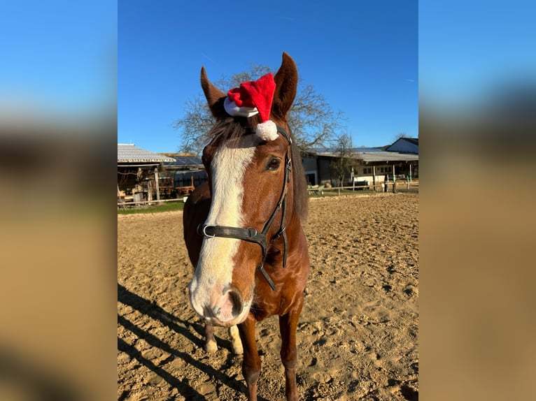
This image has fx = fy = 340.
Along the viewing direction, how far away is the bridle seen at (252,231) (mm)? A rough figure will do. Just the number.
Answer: 832
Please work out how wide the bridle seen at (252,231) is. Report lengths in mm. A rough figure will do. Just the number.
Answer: 208
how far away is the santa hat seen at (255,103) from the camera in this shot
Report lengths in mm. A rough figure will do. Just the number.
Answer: 891
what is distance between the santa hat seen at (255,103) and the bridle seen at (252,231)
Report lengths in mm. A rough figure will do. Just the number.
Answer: 338
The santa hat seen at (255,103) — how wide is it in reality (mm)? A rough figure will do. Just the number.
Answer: 136
